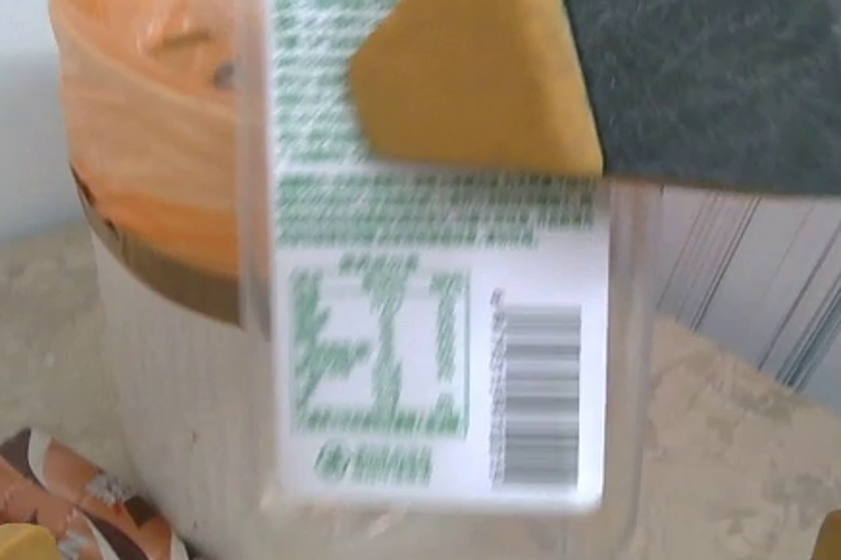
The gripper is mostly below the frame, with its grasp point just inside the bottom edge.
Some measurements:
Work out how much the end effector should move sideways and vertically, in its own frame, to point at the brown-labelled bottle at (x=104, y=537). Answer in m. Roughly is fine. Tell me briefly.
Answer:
Move 0.17 m to the left and 0.22 m down.
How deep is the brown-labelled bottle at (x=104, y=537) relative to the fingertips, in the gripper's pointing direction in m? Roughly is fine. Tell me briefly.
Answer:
That'd be 0.21 m.
